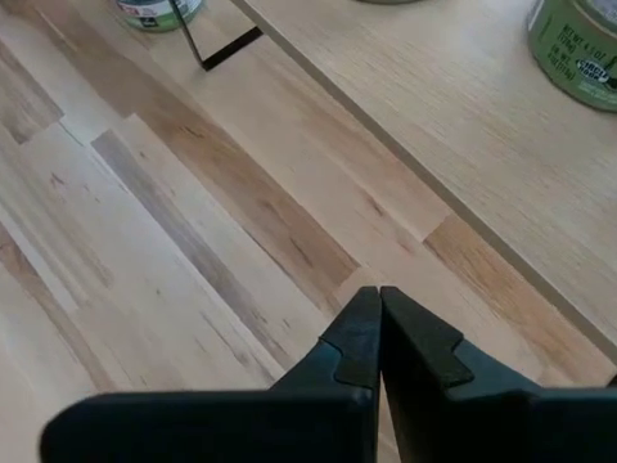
Operator: Can you tell how far point (532, 233) is from the camera? I need it in cm. Leave out the unit.
Robot: 15.1
Operator: Is point (567, 359) farther from the camera than point (525, 273), or is it the other way around?
Robot: point (567, 359)
Operator: Given point (589, 103) and point (176, 210), return the one farther from the camera.
Robot: point (176, 210)
Operator: depth from camera for point (399, 39)
I need it in cm. Leave out the unit.
Robot: 19.0
Operator: Find the depth of point (180, 189). I need it in cm. Leave out the unit.
Robot: 33.7
Operator: Not the pixel distance, the real one: how far is point (180, 189) from point (567, 359)? I need it in cm. Leave out the unit.
Robot: 30.8
